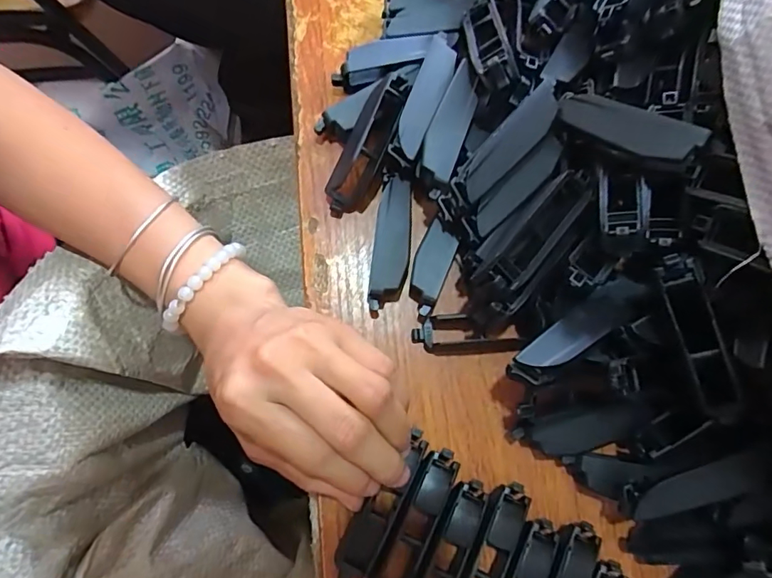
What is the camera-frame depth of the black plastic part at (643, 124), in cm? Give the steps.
Opposite edges: (558, 101), (704, 144)
Physical size parallel to the image plane ≈ 6.8 cm
Size in pixels = sqrt((704 - 558)^2 + (144 - 101)^2) = 152 px
Focal length ≈ 490 px
Distance from the camera = focal length * physical size / size in pixels = 490 * 6.8 / 152 = 21.9 cm
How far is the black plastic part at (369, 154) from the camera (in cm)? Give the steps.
Opposite edges: (400, 76), (338, 217)
Physical size parallel to the image plane ≈ 8.2 cm
Size in pixels = sqrt((400 - 338)^2 + (217 - 76)^2) = 154 px
Distance from the camera = focal length * physical size / size in pixels = 490 * 8.2 / 154 = 26.1 cm
